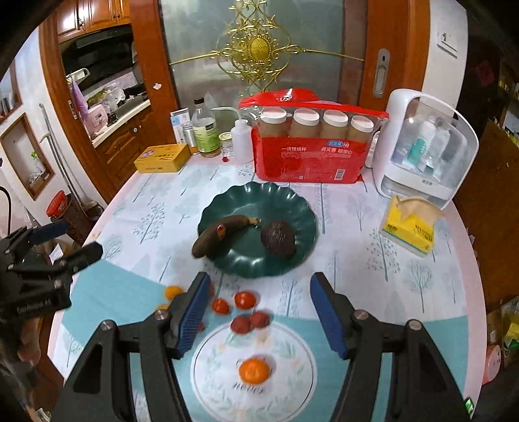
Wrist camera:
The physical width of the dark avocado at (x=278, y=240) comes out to 6 cm.
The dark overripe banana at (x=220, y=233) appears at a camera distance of 36 cm.
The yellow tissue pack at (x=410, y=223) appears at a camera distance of 33 cm.
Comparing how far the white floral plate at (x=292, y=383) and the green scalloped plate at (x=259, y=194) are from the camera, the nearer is the white floral plate.
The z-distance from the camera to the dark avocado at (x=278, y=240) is 34 cm.
